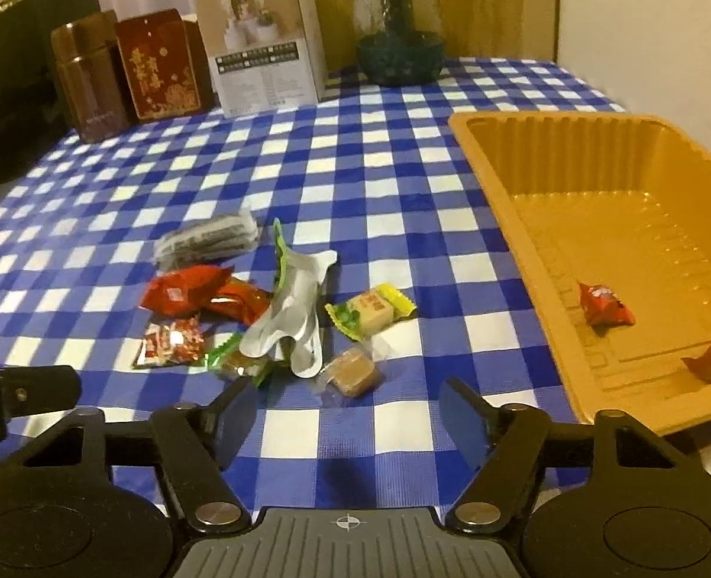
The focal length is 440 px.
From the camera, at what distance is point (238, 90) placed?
21.08 inches

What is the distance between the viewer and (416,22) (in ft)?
1.66

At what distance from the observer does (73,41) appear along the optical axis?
0.47 m

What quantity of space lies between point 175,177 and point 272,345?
0.31m

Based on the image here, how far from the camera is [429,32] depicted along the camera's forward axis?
0.52m

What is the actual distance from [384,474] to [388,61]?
0.52 m

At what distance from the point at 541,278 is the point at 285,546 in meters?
0.16

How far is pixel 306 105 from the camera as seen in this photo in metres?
0.55

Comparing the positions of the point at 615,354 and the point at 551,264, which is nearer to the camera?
the point at 615,354

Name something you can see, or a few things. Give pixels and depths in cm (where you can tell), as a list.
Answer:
- tray (497, 165)
- snacks (277, 319): 23.6 cm

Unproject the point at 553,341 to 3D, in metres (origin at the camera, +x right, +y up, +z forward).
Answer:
(0.075, -0.020, 0.157)

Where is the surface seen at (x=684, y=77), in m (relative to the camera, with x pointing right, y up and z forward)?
(0.367, 0.231, 0.348)

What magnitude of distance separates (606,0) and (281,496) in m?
0.68

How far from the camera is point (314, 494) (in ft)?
0.61

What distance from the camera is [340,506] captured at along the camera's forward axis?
0.592 feet

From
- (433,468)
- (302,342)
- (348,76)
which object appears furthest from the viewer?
(348,76)

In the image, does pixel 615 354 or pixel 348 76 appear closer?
pixel 615 354

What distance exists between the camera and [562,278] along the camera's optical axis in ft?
0.88
